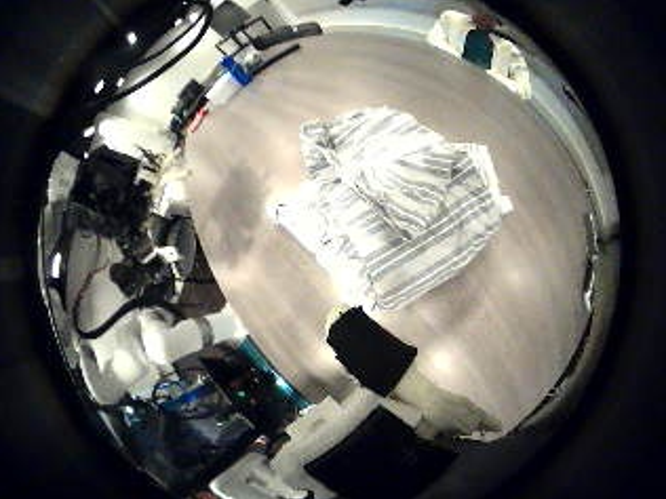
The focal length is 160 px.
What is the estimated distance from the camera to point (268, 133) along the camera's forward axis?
15.10 inches

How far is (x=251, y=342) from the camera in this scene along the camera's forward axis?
458 millimetres

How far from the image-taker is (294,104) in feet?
1.205

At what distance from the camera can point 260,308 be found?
1.146ft

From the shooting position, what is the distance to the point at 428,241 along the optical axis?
0.210 meters

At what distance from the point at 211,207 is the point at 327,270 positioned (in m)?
0.458

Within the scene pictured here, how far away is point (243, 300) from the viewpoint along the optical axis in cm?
36.8

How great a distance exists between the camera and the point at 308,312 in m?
0.311

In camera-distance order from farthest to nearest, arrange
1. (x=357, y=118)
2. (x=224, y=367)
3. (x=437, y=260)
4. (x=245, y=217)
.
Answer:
(x=224, y=367), (x=245, y=217), (x=357, y=118), (x=437, y=260)

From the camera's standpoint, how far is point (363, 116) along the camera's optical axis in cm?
25.1

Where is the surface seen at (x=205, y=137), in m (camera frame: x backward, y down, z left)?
(-0.539, -0.561, 0.636)

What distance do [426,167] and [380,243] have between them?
14.7 centimetres

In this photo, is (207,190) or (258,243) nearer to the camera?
(258,243)

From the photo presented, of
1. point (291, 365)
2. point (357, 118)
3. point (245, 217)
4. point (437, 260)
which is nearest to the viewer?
point (437, 260)

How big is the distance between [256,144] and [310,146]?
0.245 m

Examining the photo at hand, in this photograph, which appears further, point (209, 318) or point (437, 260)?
point (209, 318)

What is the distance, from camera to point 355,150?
27.0cm

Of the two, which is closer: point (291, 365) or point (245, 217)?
point (291, 365)

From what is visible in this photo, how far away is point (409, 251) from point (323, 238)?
0.144m

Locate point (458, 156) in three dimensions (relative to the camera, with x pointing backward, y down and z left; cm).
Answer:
(-18.9, -14.7, -20.2)

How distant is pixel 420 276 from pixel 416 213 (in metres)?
0.092

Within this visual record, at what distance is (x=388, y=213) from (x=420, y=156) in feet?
0.378

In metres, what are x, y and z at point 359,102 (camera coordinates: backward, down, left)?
(-0.306, -0.373, -0.070)
